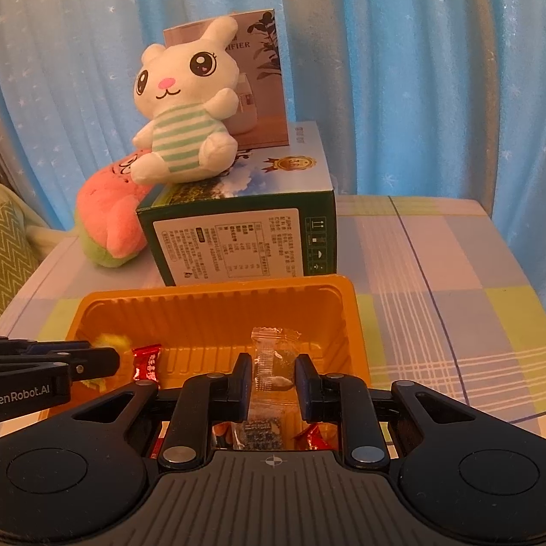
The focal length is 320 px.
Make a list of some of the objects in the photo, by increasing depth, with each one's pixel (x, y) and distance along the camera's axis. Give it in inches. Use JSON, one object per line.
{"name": "red candy wrapper", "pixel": [311, 438], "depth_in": 8.7}
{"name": "dark snack packet", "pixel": [263, 434], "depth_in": 8.9}
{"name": "white bunny plush toy", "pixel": [185, 91], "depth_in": 10.2}
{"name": "red candy wrapper", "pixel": [146, 358], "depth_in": 11.6}
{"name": "green cardboard box", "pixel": [272, 214], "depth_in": 11.7}
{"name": "orange plastic basket", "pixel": [204, 328], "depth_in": 11.9}
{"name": "brown cardboard box", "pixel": [260, 121], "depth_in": 14.1}
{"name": "pink plush toy", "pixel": [110, 231], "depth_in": 14.4}

